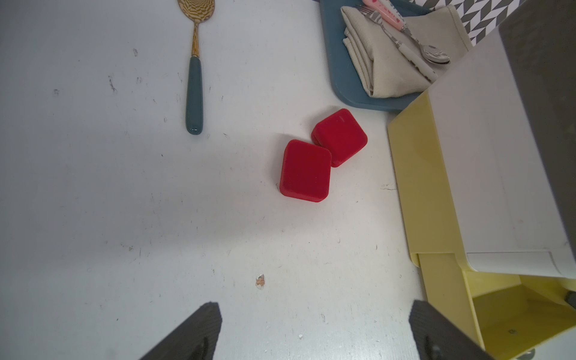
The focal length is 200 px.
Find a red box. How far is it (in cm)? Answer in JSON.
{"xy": [339, 134], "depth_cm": 26.2}
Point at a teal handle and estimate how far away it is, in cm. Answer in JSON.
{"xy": [195, 109], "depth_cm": 21.9}
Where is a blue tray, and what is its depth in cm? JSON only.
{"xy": [346, 85], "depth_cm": 30.1}
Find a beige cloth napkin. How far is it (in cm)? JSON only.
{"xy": [388, 75], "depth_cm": 30.6}
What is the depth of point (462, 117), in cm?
20.7
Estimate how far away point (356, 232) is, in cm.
25.8
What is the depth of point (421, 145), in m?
0.252
